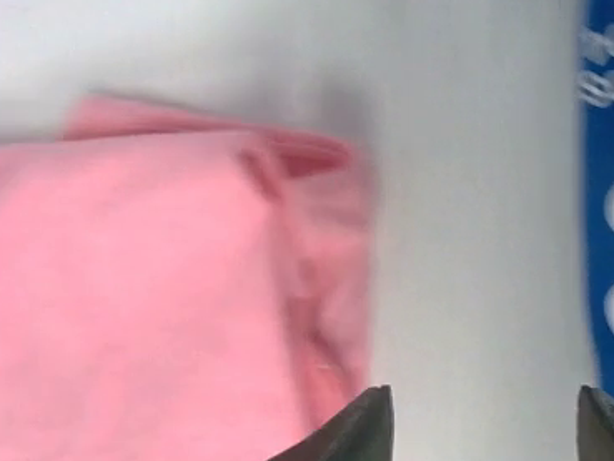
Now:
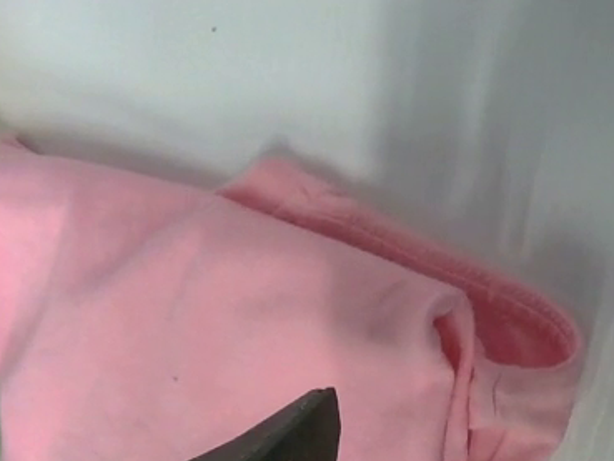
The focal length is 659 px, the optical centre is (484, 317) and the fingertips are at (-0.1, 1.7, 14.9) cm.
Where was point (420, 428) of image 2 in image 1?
[259, 263]
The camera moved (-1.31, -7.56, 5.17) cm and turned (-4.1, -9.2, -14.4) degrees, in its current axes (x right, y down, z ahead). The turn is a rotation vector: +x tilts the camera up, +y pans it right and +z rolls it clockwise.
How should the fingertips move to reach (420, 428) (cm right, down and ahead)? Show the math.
Same point in image 1: (259, 263)
Lens distortion: small
With the camera's turn undone = (259, 263) rotated by (4.1, 9.2, 14.4) degrees = (395, 179)
Disparity in y = 179 - 428 = -249 px
Pixels from centre = 179 - 317 = -138 px
Depth = (focal length * move down - pixels from centre * move ahead) / disparity = (659 * (-7.56) - (-138) * 5.17) / (-249) = (-4982.04 - (-713.46)) / (-249) = -4268.58 / (-249) = 17.1 cm
Right of the camera = (x - centre x) * depth / focal length = (420 - 484) * 17.1 / 659 = -1.7 cm
Down from the camera = (y - centre y) * depth / focal length = (428 - 317) * 17.1 / 659 = 2.9 cm
From the fingertips = (right, down, depth) - fingertips = (-1.7, 2.9, 17.1) - (-0.1, 1.7, 14.9) = (-1.6, 1.2, 2.2) cm
Between the fingers? no
